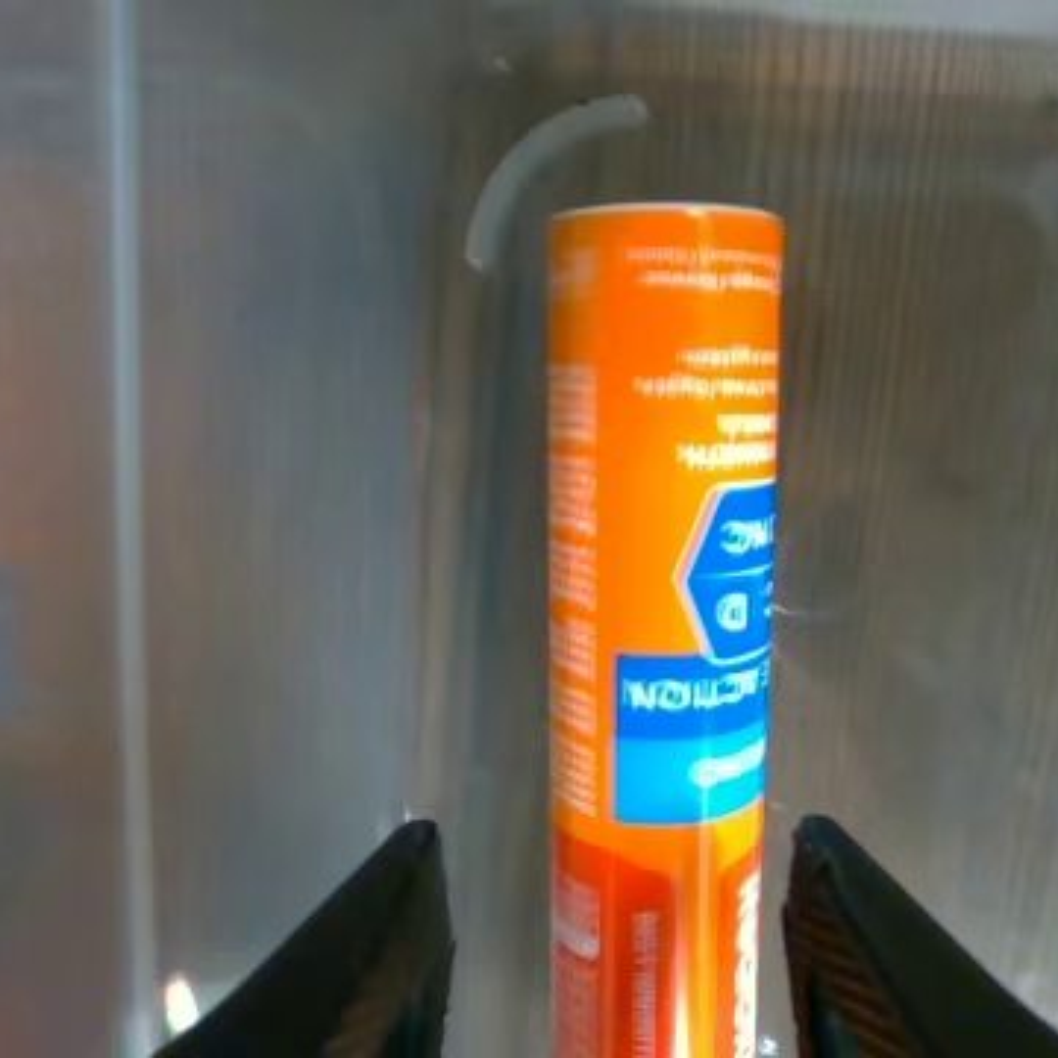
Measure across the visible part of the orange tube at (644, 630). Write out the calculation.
Real span ≈ 2.7 cm
Opposite edges: (550, 628), (767, 634)
Span in pixels = √((767 − 550)² + (634 − 628)²) = 217 px
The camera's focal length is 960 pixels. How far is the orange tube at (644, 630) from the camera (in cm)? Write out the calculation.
Depth = focal length × real span ÷ span in pixels = 960 × 2.7 ÷ 217 = 11.9 cm
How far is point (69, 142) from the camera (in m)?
0.143
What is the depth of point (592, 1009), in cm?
12.5
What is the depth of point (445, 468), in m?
0.148
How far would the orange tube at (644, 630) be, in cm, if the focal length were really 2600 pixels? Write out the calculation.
Depth = focal length × real span ÷ span in pixels = 2600 × 2.7 ÷ 217 = 32.4 cm
